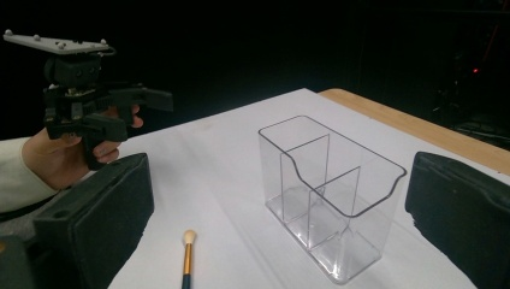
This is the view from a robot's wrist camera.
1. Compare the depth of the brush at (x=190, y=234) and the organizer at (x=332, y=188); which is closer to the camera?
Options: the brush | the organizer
the organizer
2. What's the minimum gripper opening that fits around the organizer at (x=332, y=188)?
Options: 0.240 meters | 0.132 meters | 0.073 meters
0.132 meters
